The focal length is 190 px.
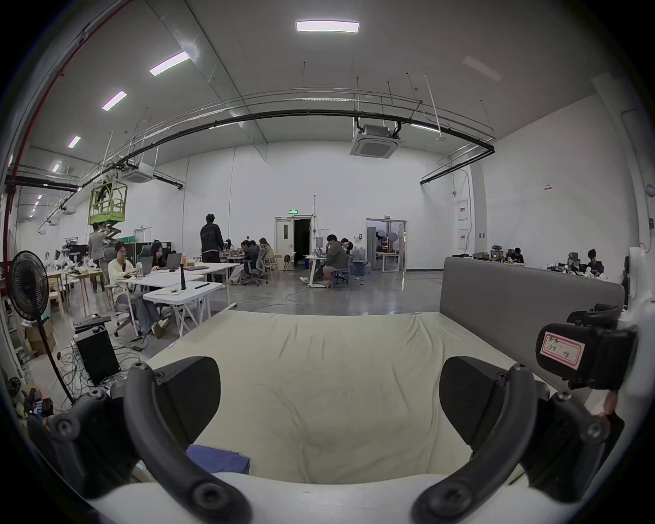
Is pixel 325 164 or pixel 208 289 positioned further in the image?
pixel 325 164

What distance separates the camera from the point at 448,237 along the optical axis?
7.39m

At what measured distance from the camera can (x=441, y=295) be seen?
153.9cm

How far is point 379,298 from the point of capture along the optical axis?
154.08 inches

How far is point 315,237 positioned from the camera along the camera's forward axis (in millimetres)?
7261

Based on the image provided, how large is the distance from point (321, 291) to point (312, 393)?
3.86 metres

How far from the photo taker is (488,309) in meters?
0.94

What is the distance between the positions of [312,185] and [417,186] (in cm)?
435.1

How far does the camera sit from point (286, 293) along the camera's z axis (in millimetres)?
4250

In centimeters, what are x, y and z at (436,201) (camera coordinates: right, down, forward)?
(466.5, -262.6, 725.0)

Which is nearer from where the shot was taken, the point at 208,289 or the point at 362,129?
the point at 208,289

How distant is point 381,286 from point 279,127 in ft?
20.86

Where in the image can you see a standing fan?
(29, 282)

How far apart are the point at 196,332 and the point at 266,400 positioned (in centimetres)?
81.7

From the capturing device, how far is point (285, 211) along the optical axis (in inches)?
281.83

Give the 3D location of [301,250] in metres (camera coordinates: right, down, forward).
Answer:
(-1.046, -0.457, 7.550)

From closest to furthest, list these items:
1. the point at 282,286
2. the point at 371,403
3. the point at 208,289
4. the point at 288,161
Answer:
the point at 371,403 < the point at 208,289 < the point at 282,286 < the point at 288,161

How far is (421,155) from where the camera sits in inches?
276.67
